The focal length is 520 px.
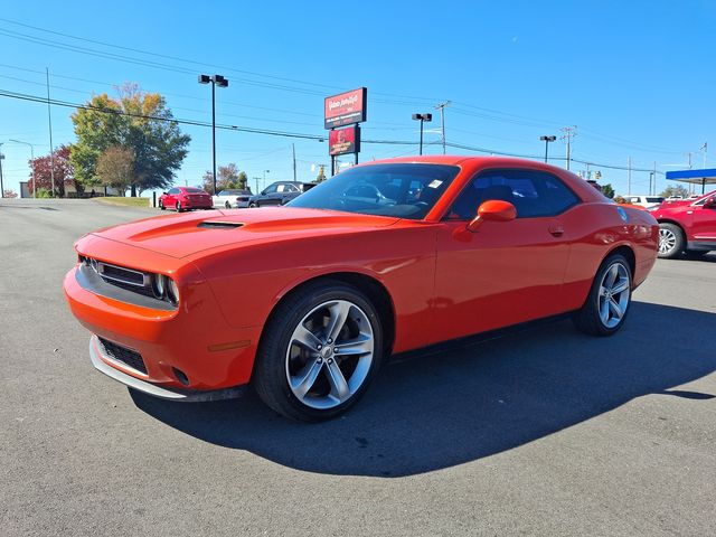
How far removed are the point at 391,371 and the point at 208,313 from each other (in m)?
1.72

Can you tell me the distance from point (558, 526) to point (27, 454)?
241 centimetres

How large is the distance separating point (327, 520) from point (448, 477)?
63 cm

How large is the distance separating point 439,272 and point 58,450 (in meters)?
2.23

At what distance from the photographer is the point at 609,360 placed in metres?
4.13

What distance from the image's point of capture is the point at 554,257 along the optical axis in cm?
402

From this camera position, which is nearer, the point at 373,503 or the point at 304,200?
the point at 373,503

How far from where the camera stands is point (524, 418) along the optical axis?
3.03m

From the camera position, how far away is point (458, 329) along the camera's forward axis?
11.2 feet

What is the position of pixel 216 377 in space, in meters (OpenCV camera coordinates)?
(-0.68, 0.52, 2.52)

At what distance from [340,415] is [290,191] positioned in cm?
2414

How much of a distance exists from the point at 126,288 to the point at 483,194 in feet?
7.78

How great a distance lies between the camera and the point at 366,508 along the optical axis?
2.15m

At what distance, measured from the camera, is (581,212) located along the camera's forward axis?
4387mm

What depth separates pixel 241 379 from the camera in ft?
8.54

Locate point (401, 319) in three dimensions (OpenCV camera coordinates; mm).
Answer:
(253, 299, 3074)

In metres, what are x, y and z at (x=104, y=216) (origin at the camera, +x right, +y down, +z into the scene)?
(-10.33, -2.12, 21.36)

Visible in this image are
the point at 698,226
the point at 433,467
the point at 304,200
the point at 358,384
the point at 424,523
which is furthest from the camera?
the point at 698,226

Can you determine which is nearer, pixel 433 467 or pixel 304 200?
pixel 433 467

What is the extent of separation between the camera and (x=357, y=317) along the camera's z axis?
9.75ft

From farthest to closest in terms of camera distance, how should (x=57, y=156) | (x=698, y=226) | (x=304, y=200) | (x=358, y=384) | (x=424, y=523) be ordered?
(x=57, y=156), (x=698, y=226), (x=304, y=200), (x=358, y=384), (x=424, y=523)

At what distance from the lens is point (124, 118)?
212ft

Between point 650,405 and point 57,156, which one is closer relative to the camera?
point 650,405
